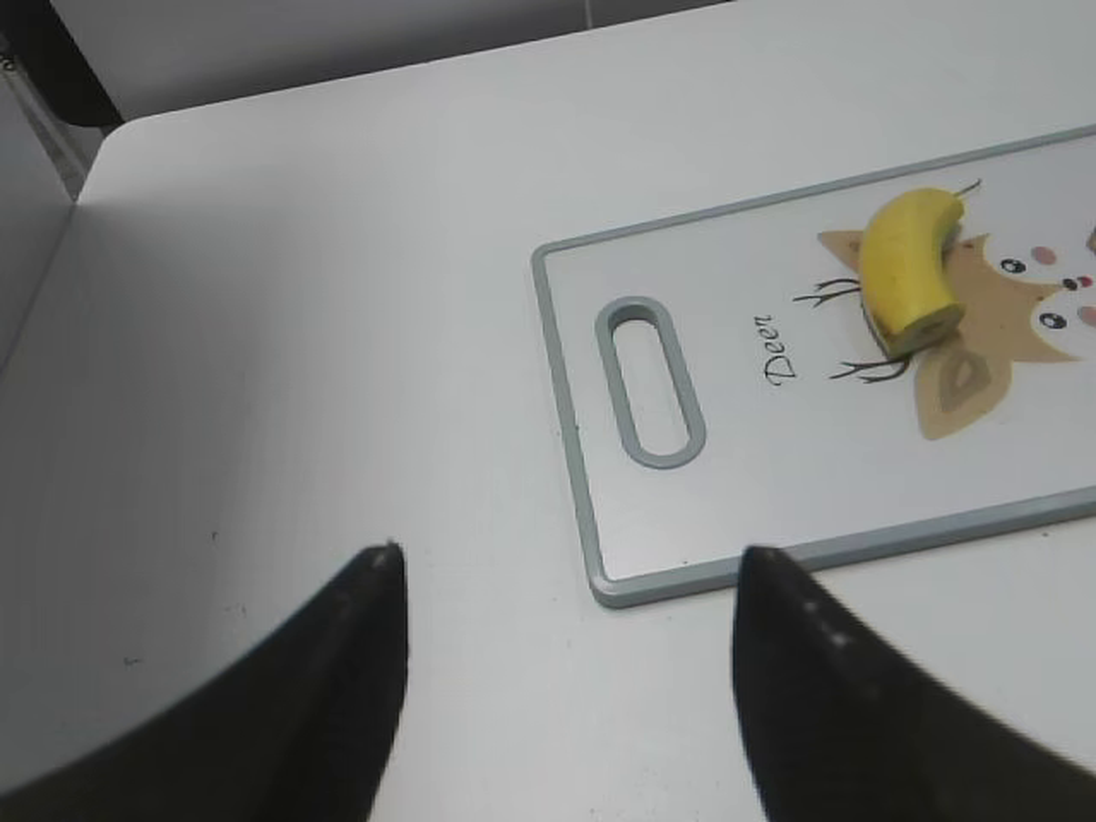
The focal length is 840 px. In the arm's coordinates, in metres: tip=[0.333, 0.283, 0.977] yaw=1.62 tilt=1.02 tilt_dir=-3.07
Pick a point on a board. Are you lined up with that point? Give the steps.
Board: pixel (685, 497)
Going straight down, the gripper lands: below the picture
Offset right in the picture: about 0.046 m
Offset up in the picture: about 0.138 m
Picture right, in the arm's axes = (cos(yaw), sin(yaw)) = (cos(1.62), sin(1.62)) = (-0.049, 0.999)
Picture up, in the arm's axes = (-sin(yaw), cos(yaw)) = (-0.999, -0.049)
Move = offset right * picture right + offset up * picture up = 0.046 * (-0.049, 0.999) + 0.138 * (-0.999, -0.049) = (-0.140, 0.039) m
Target = tip + move = (0.333, 0.283) + (-0.140, 0.039) = (0.193, 0.322) m
Distance to move = sqrt((-0.140)^2 + 0.039^2) = 0.145 m
Lined up (within 0.02 m)? 0.145 >= 0.02, so no
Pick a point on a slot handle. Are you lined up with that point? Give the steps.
Slot handle: pixel (649, 379)
Going straight down, the gripper lands: below the picture
Offset right in the picture: about 0.034 m
Offset up in the picture: about 0.207 m
Picture right, in the arm's axes = (cos(yaw), sin(yaw)) = (cos(1.62), sin(1.62)) = (-0.049, 0.999)
Picture up, in the arm's axes = (-sin(yaw), cos(yaw)) = (-0.999, -0.049)
Move = offset right * picture right + offset up * picture up = 0.034 * (-0.049, 0.999) + 0.207 * (-0.999, -0.049) = (-0.208, 0.024) m
Target = tip + move = (0.333, 0.283) + (-0.208, 0.024) = (0.125, 0.307) m
Distance to move = sqrt((-0.208)^2 + 0.024^2) = 0.209 m
Lined up (within 0.02 m)? 0.209 >= 0.02, so no
